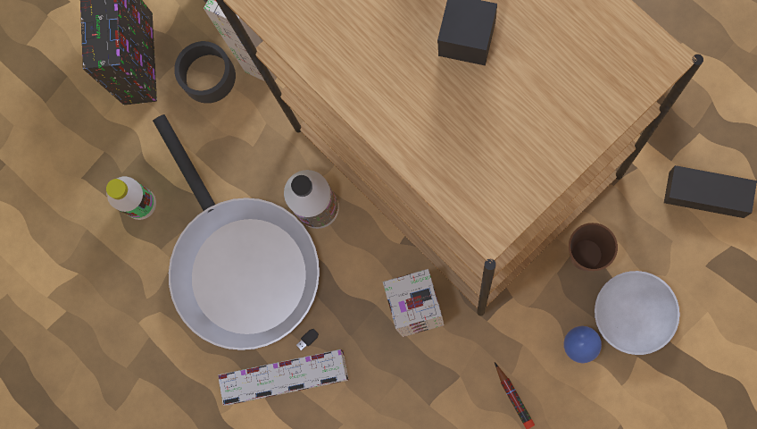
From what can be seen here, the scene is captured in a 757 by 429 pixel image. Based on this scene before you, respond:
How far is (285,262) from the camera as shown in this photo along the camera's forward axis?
5.680 feet

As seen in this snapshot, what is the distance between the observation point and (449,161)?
1.14m

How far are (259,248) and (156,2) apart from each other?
0.46 metres

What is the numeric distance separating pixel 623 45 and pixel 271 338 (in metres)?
0.78

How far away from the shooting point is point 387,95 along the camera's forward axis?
115.9 centimetres

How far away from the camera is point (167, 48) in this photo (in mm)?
1814

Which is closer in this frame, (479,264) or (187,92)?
(479,264)

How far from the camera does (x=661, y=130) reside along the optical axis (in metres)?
1.73

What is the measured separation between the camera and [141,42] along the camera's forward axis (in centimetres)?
173.7

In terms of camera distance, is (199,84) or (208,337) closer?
(208,337)

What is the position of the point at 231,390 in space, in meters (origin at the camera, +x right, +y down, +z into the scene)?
(-0.227, 0.272, 1.667)

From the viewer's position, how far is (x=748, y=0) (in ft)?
5.75

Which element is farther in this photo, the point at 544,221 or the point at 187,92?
the point at 187,92

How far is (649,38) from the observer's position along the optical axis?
3.763 feet

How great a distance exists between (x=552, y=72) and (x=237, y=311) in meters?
0.77

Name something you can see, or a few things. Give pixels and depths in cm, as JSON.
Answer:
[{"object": "bottle", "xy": [311, 198], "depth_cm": 159.3}]

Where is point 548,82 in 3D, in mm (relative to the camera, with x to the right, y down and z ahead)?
(181, -140, 1147)

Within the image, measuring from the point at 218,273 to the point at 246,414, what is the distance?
0.748 feet
